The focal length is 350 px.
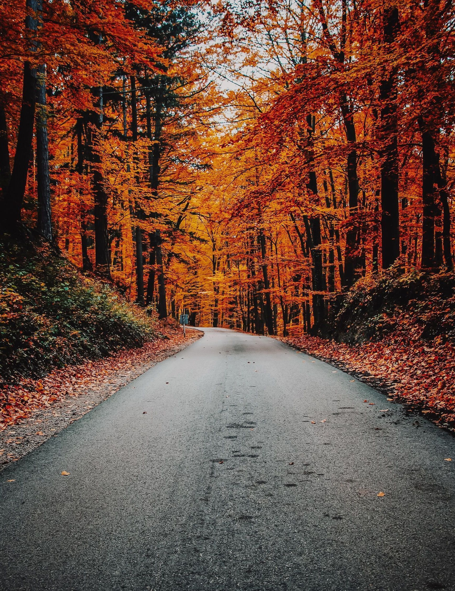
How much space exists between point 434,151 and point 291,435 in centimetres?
1105

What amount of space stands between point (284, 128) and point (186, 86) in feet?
43.6

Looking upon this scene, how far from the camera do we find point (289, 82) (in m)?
14.0

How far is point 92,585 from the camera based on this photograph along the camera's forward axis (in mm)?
2074

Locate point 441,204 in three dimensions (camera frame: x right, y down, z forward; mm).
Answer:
(8080, -3442, 13344)

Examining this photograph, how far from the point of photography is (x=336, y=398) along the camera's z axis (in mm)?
5988

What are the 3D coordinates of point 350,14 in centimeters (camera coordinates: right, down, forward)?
(304, -694, 873)

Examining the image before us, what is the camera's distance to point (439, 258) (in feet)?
62.0

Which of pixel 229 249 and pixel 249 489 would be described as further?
pixel 229 249

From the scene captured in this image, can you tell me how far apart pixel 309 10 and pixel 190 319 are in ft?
153

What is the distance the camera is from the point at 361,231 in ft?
40.3

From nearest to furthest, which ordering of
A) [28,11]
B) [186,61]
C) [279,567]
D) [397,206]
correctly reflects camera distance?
1. [279,567]
2. [28,11]
3. [397,206]
4. [186,61]

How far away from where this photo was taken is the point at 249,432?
4.52 meters

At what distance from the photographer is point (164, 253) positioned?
2723cm

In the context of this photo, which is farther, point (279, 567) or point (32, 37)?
point (32, 37)

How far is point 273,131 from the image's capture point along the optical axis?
308 inches

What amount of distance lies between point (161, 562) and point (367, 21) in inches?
498

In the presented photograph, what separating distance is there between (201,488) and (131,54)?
10656 mm

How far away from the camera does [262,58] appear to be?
12477 millimetres

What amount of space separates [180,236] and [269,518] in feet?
75.0

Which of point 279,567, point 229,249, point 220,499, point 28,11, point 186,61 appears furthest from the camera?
point 229,249

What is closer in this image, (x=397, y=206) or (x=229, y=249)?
(x=397, y=206)

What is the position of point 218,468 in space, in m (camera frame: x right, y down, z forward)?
(-0.09, 1.74, 3.55)
